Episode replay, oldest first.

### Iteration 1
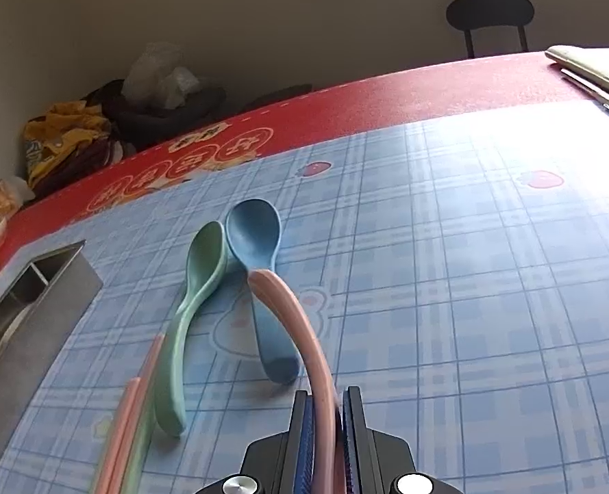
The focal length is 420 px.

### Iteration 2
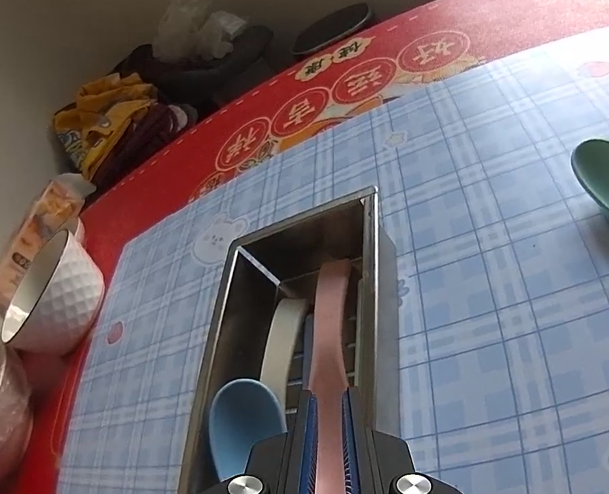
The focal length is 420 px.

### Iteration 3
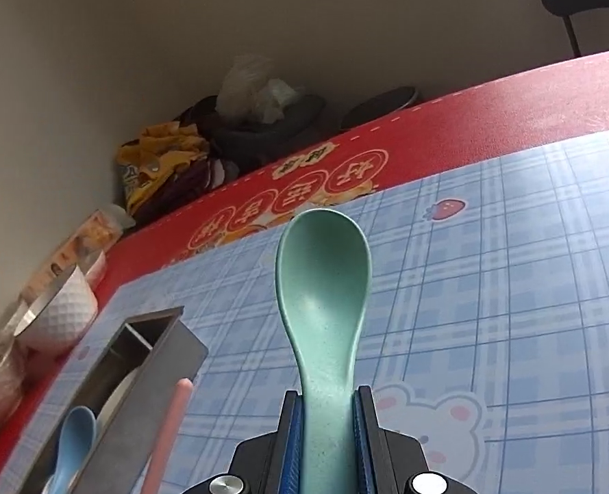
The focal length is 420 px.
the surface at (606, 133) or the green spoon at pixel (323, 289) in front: the green spoon at pixel (323, 289)
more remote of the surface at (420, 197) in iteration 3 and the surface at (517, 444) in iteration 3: the surface at (420, 197) in iteration 3
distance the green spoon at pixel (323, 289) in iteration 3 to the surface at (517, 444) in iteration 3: 9.3 centimetres
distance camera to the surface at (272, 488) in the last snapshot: 7.2 centimetres
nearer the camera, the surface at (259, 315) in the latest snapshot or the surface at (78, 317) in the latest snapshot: the surface at (259, 315) in the latest snapshot
